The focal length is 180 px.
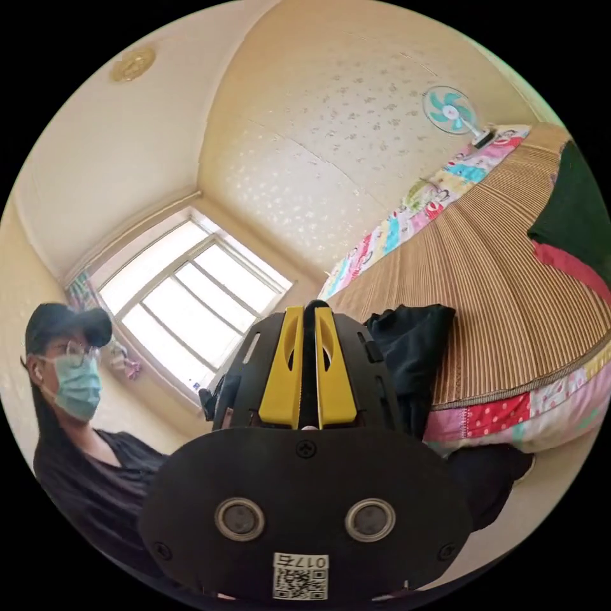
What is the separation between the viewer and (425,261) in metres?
0.68

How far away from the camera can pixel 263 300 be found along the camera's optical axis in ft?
8.48

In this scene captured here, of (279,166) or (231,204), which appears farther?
(231,204)

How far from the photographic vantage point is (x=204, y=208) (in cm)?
247.5

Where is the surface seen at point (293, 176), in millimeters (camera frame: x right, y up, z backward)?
(-149, 1647, -1824)

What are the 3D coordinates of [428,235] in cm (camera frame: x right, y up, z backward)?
(65.4, 40.0, -76.5)

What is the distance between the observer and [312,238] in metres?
2.40

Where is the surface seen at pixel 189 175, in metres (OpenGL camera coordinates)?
(-1.887, 2.211, -2.033)

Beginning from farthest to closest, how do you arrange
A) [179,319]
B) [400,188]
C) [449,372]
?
[179,319] > [400,188] > [449,372]

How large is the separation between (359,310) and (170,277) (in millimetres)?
2622

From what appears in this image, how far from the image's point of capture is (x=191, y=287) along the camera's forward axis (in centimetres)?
223.8

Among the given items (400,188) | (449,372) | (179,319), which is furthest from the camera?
(179,319)

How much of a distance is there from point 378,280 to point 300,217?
1.71 metres

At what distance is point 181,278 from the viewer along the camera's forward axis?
7.305ft

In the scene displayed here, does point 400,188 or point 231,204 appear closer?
point 400,188

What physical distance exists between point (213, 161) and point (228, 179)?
1.356ft

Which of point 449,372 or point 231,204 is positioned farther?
point 231,204

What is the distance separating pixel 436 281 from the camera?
54.5 centimetres

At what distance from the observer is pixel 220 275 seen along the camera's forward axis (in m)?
2.48

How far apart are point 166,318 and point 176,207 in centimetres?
186.6

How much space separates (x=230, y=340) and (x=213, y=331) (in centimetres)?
25.3

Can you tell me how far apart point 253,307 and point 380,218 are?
2.01 m

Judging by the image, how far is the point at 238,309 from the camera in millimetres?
2386
